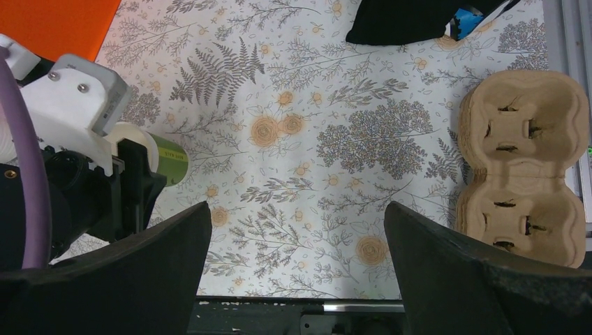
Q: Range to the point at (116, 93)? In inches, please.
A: The point at (116, 93) sits about 7.8 in away.
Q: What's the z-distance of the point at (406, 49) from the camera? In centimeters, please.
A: Its depth is about 40.4 cm.
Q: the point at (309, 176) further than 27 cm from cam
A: Yep.
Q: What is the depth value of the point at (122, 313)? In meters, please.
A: Estimated at 0.076 m.
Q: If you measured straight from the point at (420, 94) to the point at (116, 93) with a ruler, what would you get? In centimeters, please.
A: I get 35.0 cm.
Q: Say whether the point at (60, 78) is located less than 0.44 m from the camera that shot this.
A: Yep.
